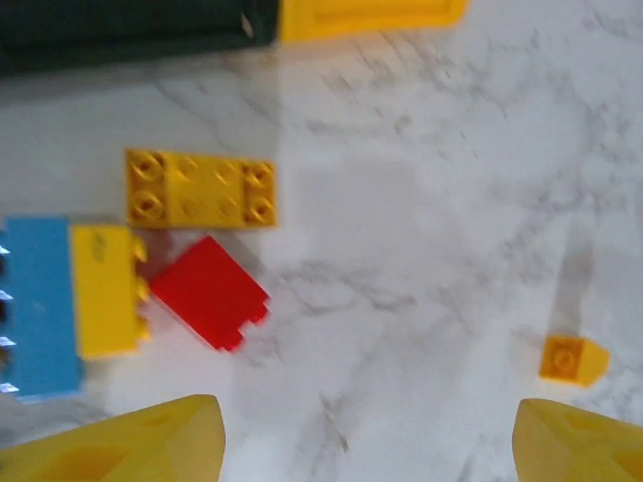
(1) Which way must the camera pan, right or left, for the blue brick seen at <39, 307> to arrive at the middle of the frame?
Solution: left
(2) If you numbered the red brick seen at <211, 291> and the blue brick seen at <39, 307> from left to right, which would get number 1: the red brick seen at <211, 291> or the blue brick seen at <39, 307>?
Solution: the blue brick
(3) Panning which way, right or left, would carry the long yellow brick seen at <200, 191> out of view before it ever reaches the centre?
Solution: right
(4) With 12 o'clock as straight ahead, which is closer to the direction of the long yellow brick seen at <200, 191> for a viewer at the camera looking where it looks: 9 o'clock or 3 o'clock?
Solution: 9 o'clock
